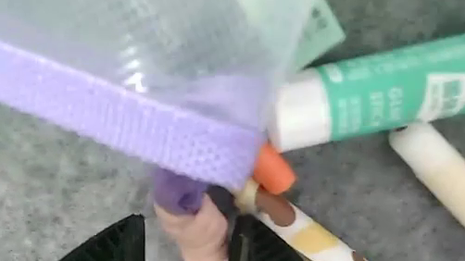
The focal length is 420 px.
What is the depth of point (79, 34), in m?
0.114
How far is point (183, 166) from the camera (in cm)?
7.8
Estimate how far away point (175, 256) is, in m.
0.143
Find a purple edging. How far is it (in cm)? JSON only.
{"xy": [187, 142], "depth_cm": 7.7}
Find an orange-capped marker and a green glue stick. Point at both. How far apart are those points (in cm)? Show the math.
Orange-capped marker: at (274, 174), depth ≈ 11.8 cm
Green glue stick: at (387, 91), depth ≈ 10.6 cm
Offset across the image ≈ 3.4 cm
Depth offset = 11.8 − 10.6 = 1.2 cm
Straight-line distance = √(offset across the image² + depth offset²) = √(3.4² + 1.2²) = 3.6 cm
